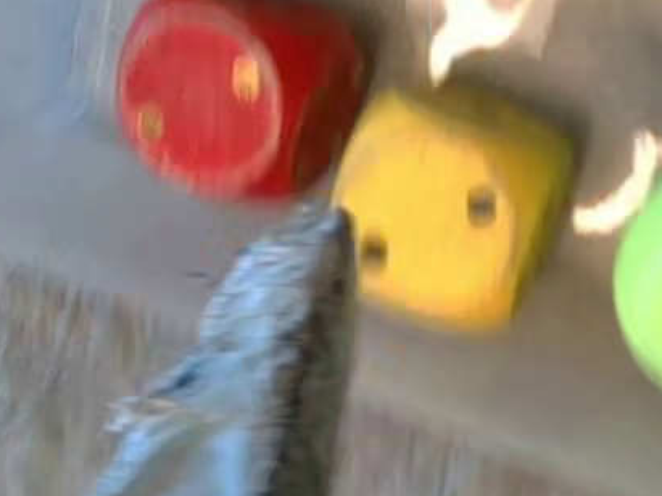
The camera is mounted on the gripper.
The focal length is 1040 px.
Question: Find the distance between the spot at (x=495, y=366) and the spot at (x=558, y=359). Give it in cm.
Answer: 1.9 cm

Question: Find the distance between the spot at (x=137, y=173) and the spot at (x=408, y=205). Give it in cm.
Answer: 10.7 cm

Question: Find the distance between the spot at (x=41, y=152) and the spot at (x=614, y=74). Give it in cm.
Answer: 17.1 cm

